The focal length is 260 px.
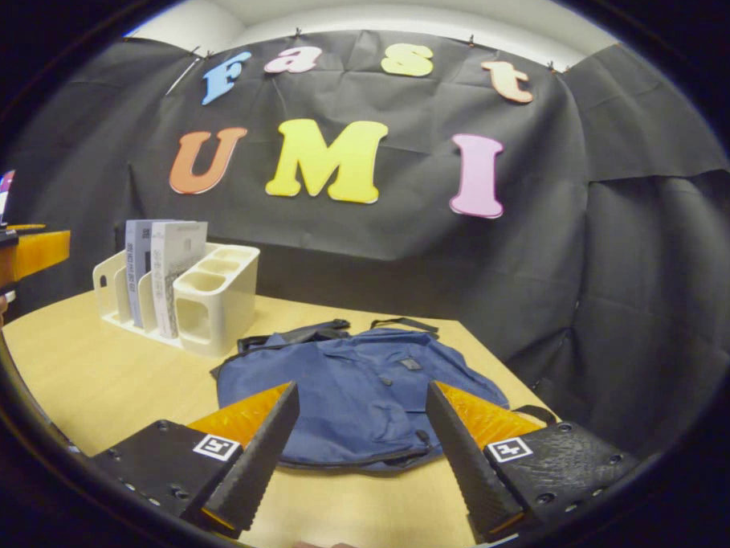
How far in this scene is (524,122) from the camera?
0.633m

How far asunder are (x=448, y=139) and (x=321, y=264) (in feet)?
1.928

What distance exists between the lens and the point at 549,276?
70.0cm

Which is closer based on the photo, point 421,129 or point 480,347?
point 480,347

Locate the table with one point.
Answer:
[101, 380]

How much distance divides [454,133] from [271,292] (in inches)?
32.14

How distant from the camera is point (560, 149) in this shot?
2.043 ft

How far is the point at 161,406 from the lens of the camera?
0.242 meters

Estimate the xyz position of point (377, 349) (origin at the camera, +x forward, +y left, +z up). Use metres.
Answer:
(0.456, -0.024, -0.151)

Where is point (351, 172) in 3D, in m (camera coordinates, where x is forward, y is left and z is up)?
(0.724, 0.038, 0.340)

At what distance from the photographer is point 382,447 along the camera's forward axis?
8.34 inches

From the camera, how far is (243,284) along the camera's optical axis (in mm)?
489

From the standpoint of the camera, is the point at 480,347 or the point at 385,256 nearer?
the point at 480,347

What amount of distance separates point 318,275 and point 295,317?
6.69 inches

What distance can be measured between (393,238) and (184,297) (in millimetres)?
554

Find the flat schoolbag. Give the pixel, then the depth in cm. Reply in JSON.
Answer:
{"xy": [353, 389], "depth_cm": 32.0}

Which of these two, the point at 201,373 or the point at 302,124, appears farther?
the point at 302,124

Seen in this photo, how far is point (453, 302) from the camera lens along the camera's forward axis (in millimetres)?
775

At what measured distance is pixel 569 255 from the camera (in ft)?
2.209
